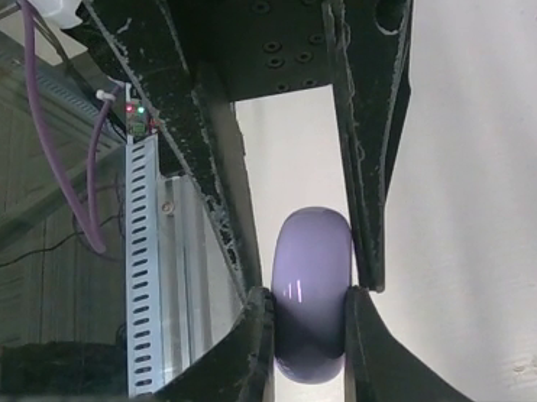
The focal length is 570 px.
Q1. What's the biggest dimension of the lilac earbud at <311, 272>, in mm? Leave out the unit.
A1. 46

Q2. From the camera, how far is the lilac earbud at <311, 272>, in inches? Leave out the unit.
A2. 5.4

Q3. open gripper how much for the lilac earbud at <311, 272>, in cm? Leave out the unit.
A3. 1.7

